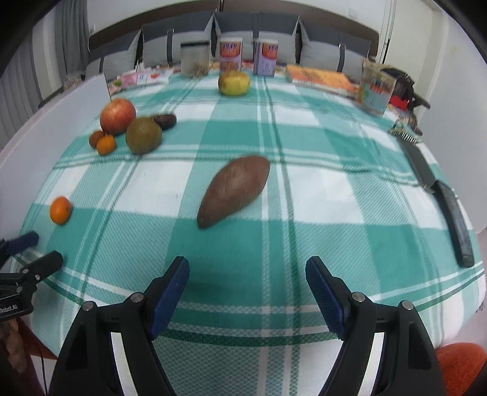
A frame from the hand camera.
Input: If we want the sweet potato and the book less likely to touch, which way should the book be nudged sideways in the picture, right or left?
Output: Right
Input: Turn this picture upside down. Is the book then on the left or right of the sweet potato?
Output: Left
Input: Moving straight from the camera at a steady speed, which of the book or the dark small fruit @ (166, 121) would be reached sooner?
Output: The dark small fruit
Input: Dragging both straight at the camera, does the book reach it after the sweet potato?
Output: Yes
Input: If you had to point to where the dark small fruit @ (166, 121) is, would you point left or right of centre?
Output: Left
